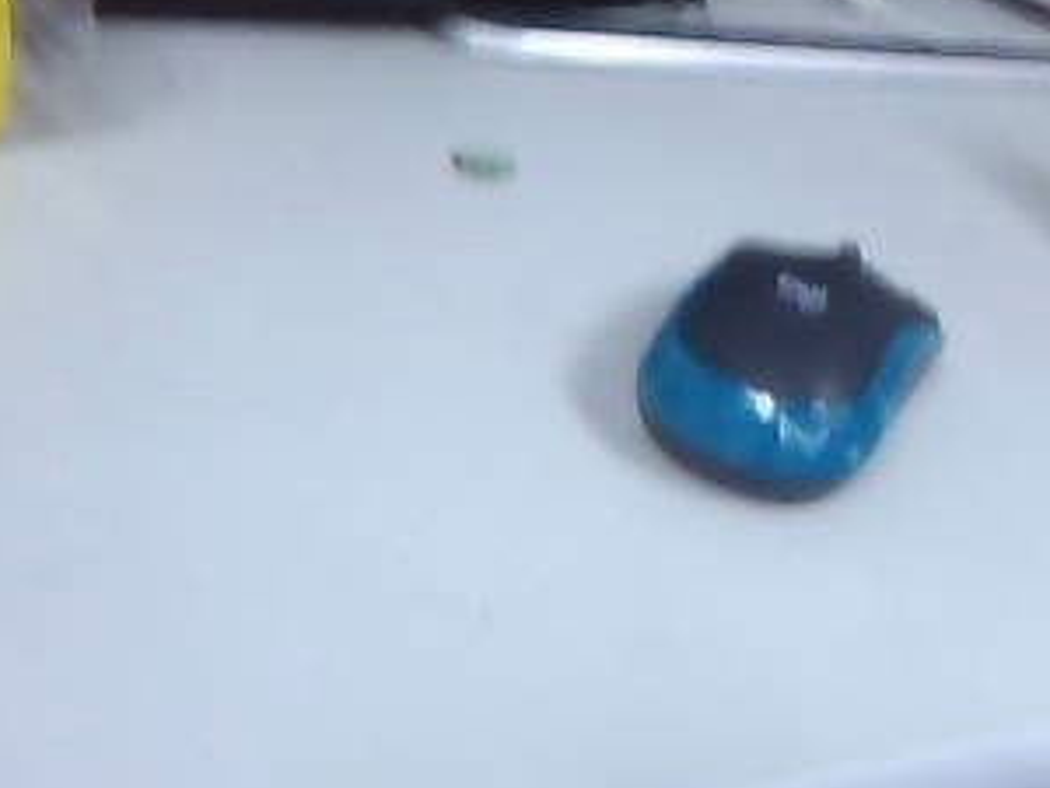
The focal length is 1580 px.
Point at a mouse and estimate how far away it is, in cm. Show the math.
Position in the image: (782, 365)
Edges: (682, 299), (885, 430)
Size in the image = √((885 - 682)² + (430 - 299)²) = 242 px
Actual size ≈ 5.2 cm
Distance = focal length × actual size / size in the image = 1580 × 5.2 / 242 = 34.0 cm
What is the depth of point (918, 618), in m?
0.320
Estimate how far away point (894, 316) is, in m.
0.357
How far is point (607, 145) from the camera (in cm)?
47.5
